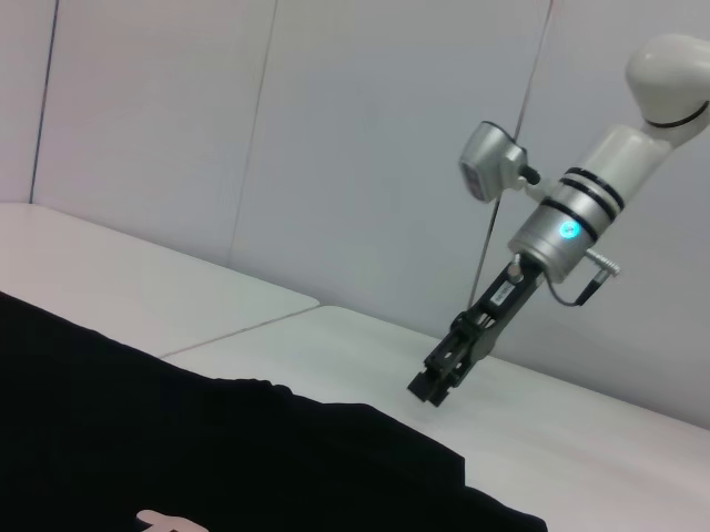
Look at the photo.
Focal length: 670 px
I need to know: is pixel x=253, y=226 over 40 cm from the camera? yes
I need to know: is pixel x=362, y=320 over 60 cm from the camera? yes
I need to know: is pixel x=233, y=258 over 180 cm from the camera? no
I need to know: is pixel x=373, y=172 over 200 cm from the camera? no
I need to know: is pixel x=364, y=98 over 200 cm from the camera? no
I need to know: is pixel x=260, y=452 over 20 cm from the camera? yes
